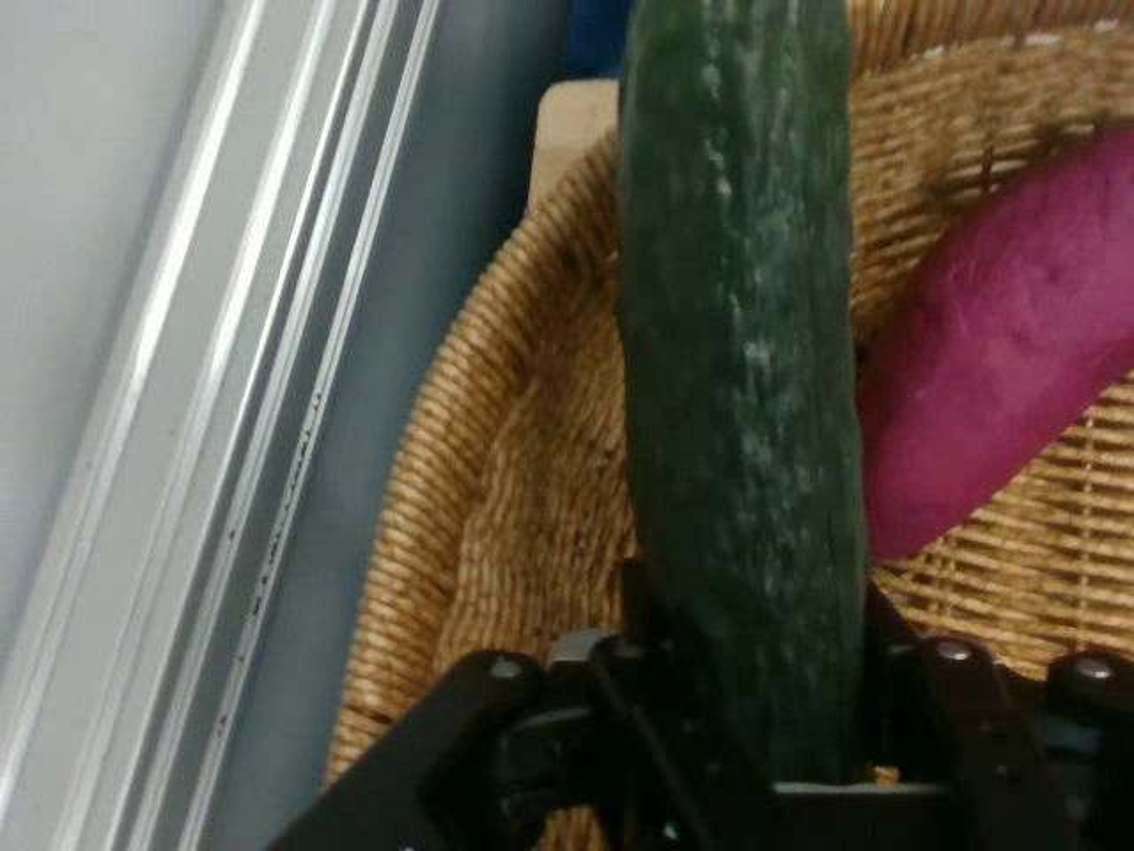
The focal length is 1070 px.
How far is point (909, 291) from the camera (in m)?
0.224
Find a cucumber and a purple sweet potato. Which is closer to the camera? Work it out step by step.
Cucumber: at (734, 208), depth ~ 13.0 cm
Purple sweet potato: at (1010, 335), depth ~ 20.8 cm
Compare the depths: 13.0 < 20.8
Answer: cucumber
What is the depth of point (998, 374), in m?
0.210
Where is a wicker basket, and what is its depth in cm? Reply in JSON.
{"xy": [505, 530], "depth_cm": 22.1}
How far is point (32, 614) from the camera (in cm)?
36.2
